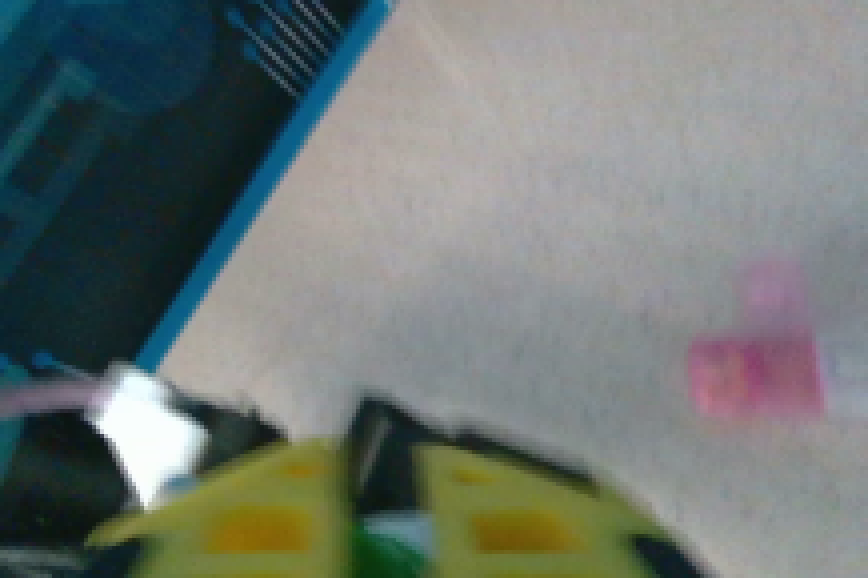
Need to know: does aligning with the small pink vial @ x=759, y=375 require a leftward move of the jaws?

No.

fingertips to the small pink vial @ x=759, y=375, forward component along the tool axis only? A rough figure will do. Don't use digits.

Eighteen centimetres.

